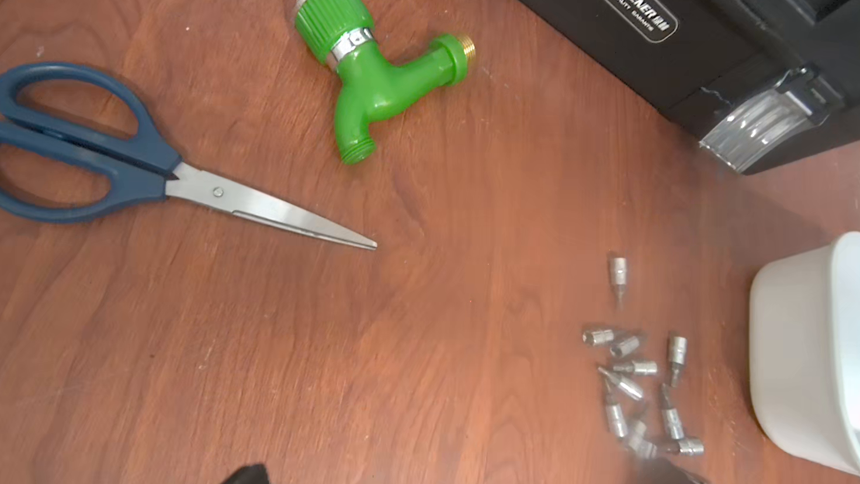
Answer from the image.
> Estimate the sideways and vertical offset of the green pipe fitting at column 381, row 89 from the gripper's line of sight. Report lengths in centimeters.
left 4.1 centimetres and up 6.5 centimetres
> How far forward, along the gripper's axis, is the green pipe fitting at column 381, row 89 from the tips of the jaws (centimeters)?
16.6 centimetres
